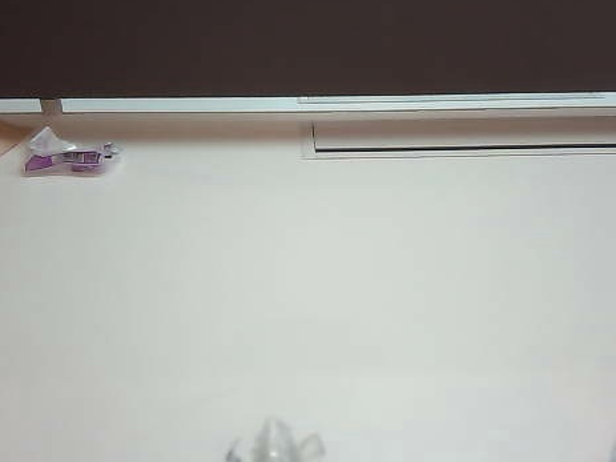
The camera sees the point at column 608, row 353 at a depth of 35.0cm.
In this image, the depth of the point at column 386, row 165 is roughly 59.9cm.
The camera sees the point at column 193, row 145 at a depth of 65.0cm.
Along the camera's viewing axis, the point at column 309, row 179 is 57.3cm out.
